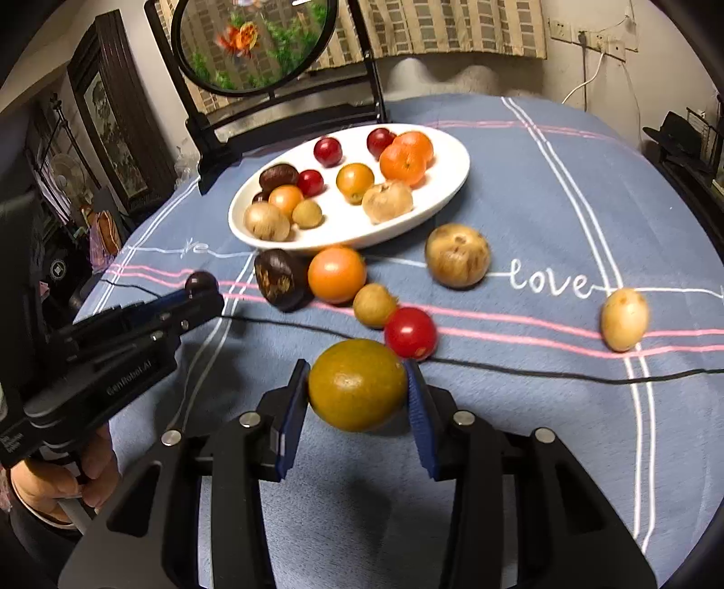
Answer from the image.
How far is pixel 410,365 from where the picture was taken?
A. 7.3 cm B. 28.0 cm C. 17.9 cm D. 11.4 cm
D.
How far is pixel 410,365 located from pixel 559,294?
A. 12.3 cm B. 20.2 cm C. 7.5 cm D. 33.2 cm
A.
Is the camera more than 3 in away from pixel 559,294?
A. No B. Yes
B.
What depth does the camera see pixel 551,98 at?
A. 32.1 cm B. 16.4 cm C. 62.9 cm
C.
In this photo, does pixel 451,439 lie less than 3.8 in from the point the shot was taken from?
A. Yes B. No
A.
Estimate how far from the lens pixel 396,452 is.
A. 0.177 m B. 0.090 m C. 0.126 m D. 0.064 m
C.
